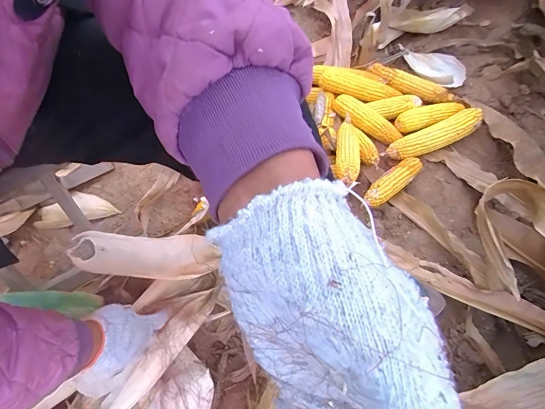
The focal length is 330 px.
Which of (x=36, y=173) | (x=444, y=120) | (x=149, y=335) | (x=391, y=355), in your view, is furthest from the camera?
(x=444, y=120)

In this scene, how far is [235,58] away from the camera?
0.529 ft

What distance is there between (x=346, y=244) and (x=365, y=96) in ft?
2.536

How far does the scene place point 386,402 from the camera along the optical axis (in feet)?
0.337

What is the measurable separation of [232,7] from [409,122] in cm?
64.1

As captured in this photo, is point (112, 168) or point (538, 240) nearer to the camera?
point (538, 240)

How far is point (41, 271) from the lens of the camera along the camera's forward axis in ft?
2.104

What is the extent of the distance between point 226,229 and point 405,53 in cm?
91.1

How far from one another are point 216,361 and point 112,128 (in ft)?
1.495

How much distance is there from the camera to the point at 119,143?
1.120ft

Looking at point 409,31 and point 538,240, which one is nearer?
point 538,240

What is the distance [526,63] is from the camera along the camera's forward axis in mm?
792

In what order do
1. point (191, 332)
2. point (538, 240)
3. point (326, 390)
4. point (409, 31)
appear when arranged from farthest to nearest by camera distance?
1. point (409, 31)
2. point (538, 240)
3. point (191, 332)
4. point (326, 390)

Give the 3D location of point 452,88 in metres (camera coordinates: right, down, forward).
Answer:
(0.419, -0.271, 0.781)

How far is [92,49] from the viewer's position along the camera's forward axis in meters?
0.296

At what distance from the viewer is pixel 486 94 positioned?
750mm

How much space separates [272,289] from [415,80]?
817mm

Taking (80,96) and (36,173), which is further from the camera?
(36,173)

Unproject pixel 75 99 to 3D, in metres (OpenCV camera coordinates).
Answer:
(-0.189, -0.101, 0.322)

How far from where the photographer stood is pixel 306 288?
0.364ft

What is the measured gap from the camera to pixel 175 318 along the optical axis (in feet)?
1.833

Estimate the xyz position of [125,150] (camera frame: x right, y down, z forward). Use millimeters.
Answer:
(-151, -56, 344)

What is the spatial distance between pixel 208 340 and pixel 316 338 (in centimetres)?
57.3
